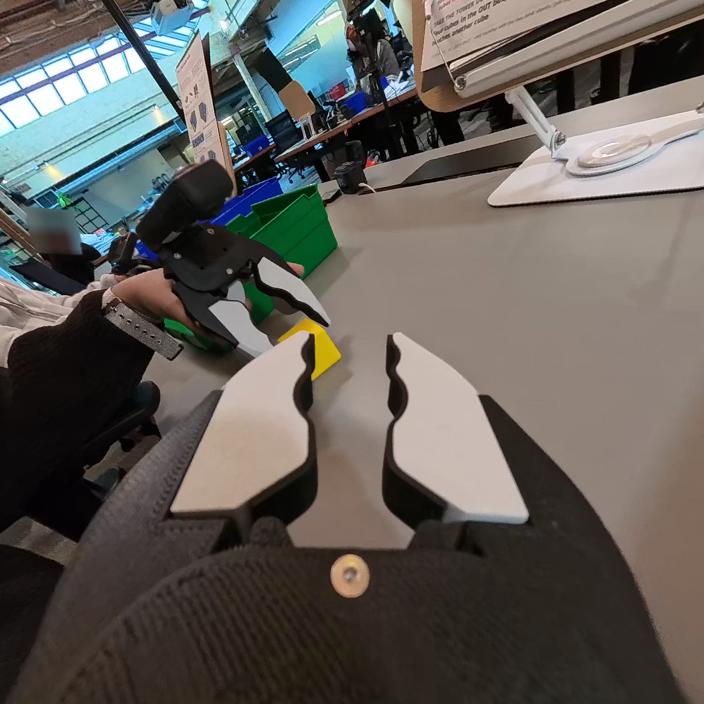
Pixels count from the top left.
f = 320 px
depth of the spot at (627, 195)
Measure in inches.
The camera is 12.1 in from the spot at (627, 195).
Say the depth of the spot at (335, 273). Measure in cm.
Roughly 48.5 cm.
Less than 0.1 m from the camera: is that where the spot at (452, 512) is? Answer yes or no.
Yes
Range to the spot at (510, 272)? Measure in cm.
Close to 30.5 cm.
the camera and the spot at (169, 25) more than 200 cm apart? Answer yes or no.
Yes
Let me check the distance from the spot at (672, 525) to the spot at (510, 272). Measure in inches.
Just about 8.9 in.
